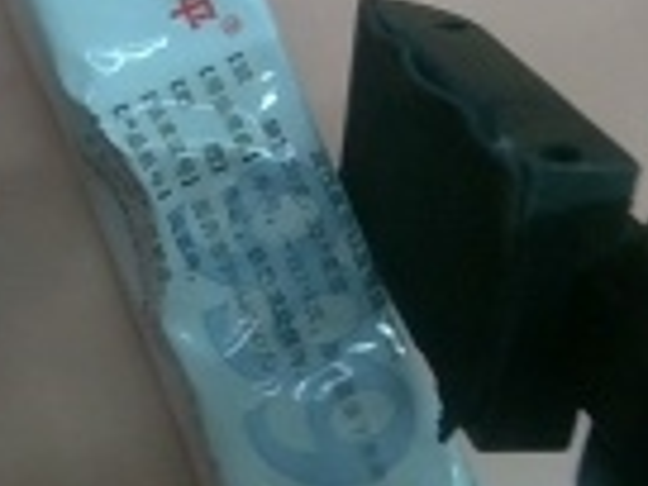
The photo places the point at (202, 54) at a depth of 9.4 cm.
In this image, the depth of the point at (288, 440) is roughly 9.9 cm.
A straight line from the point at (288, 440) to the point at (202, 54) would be 3.6 cm long.
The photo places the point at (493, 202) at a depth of 7.9 cm.
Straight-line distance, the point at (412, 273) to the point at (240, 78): 2.3 cm.
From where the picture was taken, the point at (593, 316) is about 8.2 cm away.
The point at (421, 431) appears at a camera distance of 9.6 cm.
